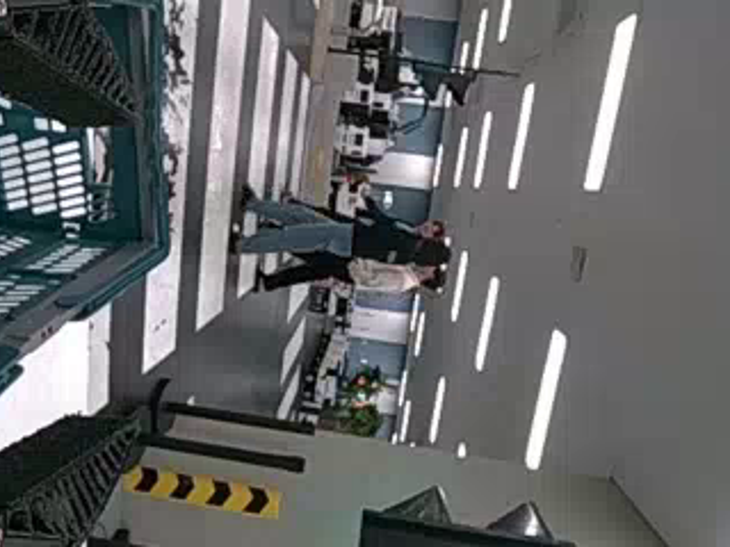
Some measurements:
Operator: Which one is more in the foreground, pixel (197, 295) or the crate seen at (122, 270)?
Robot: the crate seen at (122, 270)
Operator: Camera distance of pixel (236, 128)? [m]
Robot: around 3.42 metres
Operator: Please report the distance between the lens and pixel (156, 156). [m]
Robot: around 0.39 metres
